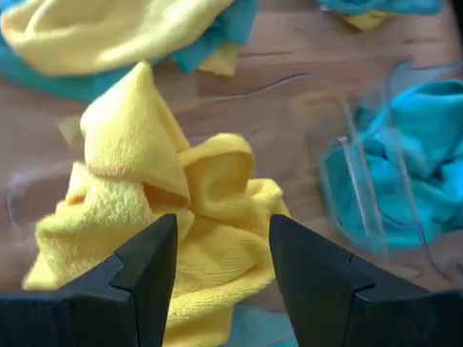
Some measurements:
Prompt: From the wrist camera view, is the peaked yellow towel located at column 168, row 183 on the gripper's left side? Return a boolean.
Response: True

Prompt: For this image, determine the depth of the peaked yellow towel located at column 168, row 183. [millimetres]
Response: About 169mm

